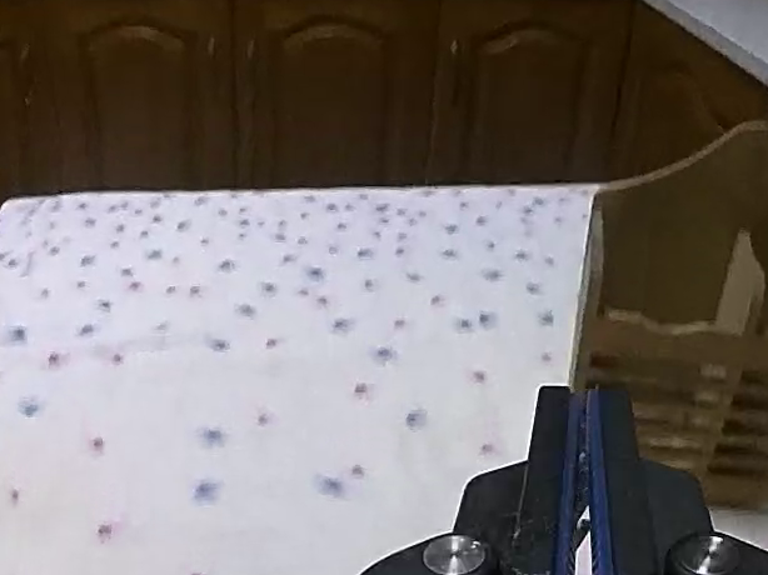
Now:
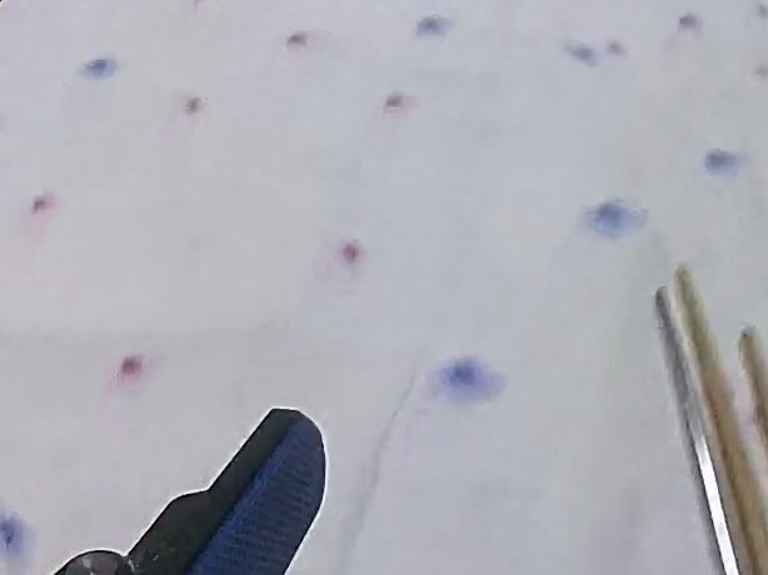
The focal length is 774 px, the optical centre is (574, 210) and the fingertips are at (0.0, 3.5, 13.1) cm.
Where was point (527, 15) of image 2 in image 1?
[279, 455]
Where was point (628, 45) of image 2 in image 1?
[367, 465]
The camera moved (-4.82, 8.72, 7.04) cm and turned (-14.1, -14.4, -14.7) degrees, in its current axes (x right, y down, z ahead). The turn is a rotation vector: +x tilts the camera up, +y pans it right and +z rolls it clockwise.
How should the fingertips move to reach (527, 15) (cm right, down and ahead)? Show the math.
In image 1: (279, 455)
Lens distortion: too large to triangulate
Depth ≈ 33.2 cm
Right of the camera ≈ -2.1 cm
Down from the camera ≈ -8.6 cm
From the fingertips = (right, down, depth) - fingertips = (-2.1, -8.6, 33.2) - (0.0, 3.5, 13.1) = (-2.1, -12.1, 20.1) cm
Would closing now pinch that exact spot? no
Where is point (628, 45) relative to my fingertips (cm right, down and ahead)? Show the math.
In image 1: (367, 465)
Lens distortion: too large to triangulate
Depth ≈ 33.1 cm
Right of the camera ≈ 2.4 cm
Down from the camera ≈ -7.2 cm
From the fingertips = (right, down, depth) - fingertips = (2.4, -7.2, 33.1) - (0.0, 3.5, 13.1) = (2.4, -10.7, 20.0) cm
Would closing now pinch that exact spot? no
